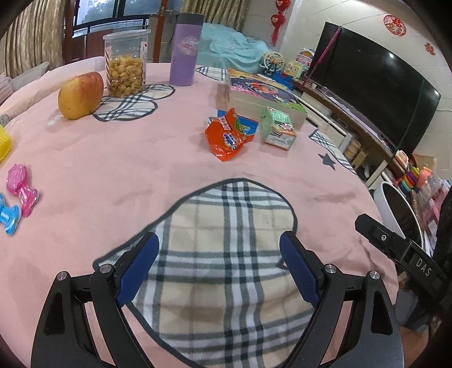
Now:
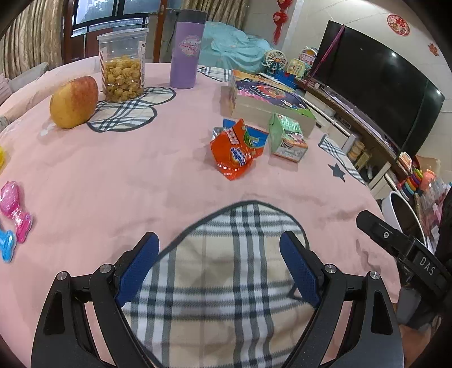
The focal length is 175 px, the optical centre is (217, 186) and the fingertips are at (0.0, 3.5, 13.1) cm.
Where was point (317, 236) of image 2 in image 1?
[305, 213]
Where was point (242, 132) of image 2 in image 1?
[233, 119]
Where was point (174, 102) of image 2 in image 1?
[173, 98]
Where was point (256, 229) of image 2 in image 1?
[245, 202]
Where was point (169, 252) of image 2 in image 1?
[165, 219]
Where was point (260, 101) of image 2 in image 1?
[253, 95]
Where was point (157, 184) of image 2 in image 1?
[155, 163]
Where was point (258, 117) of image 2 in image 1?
[251, 111]
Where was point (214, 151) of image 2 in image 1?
[208, 136]
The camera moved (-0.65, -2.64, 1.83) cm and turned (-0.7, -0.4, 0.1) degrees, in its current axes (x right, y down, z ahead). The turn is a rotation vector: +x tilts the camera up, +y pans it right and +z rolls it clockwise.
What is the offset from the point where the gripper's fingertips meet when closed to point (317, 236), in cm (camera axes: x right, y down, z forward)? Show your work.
Same point in image 1: (305, 213)
Lens distortion: too large to triangulate
Depth ~ 16.6 cm
Right of the camera ~ 11.1 cm
Down from the camera ~ 5.6 cm
Offset = (right, down, depth) - fingertips = (11.1, 5.6, 16.6) - (0.0, 3.5, 13.1) = (11.1, 2.1, 3.5) cm
Would closing now pinch that exact spot? no
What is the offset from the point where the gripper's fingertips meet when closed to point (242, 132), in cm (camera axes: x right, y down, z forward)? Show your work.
Same point in image 1: (233, 119)
Lens distortion: too large to triangulate
Depth ~ 19.3 cm
Right of the camera ~ 2.8 cm
Down from the camera ~ -6.2 cm
Offset = (right, down, depth) - fingertips = (2.8, -6.2, 19.3) - (0.0, 3.5, 13.1) = (2.8, -9.7, 6.2) cm
Would closing now pinch that exact spot? no
